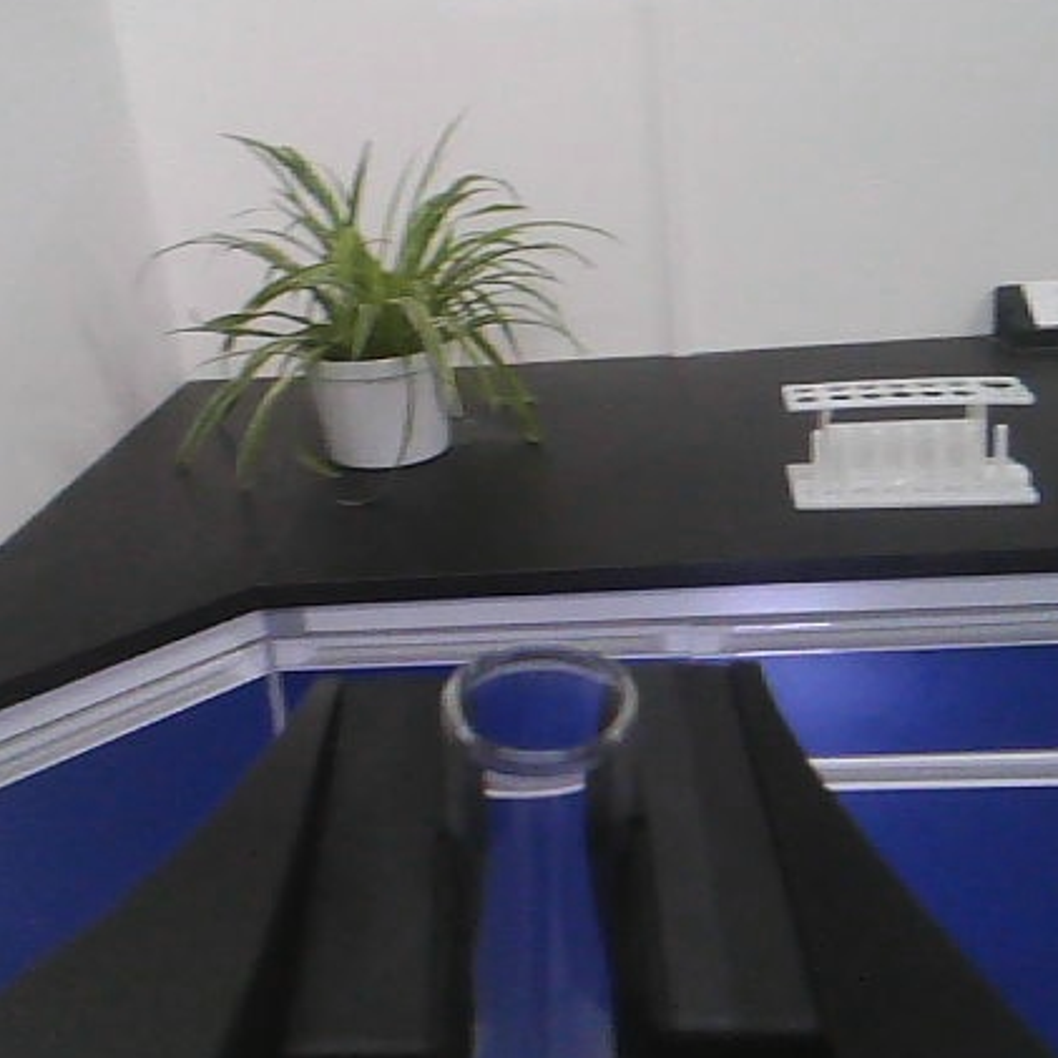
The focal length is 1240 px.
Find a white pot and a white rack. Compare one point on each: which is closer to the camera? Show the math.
White pot: at (383, 405), depth ≈ 134.2 cm
White rack: at (913, 461), depth ≈ 119.6 cm
Compare the depths: 119.6 < 134.2
Answer: white rack
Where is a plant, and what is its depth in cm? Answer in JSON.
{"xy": [453, 272], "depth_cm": 137.5}
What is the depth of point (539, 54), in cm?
164.7
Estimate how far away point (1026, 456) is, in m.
1.261
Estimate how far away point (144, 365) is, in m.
1.670
